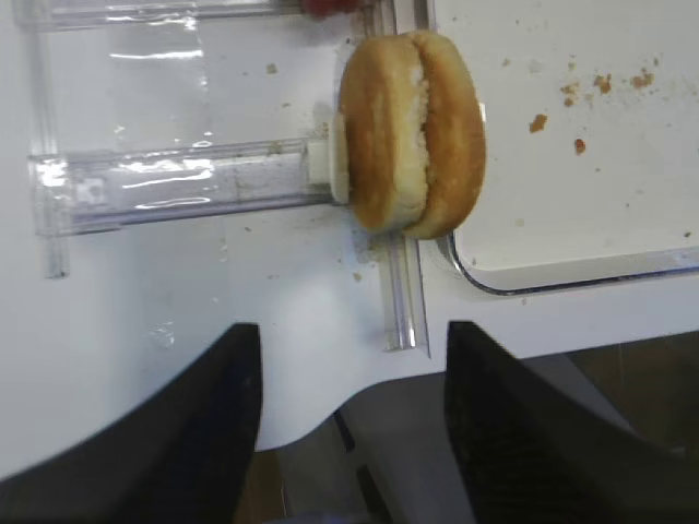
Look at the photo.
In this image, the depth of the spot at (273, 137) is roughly 11.1 inches.
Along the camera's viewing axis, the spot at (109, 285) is 10.6 inches out.
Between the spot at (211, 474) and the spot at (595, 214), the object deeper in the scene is the spot at (595, 214).
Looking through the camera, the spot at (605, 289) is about 12.1 inches away.
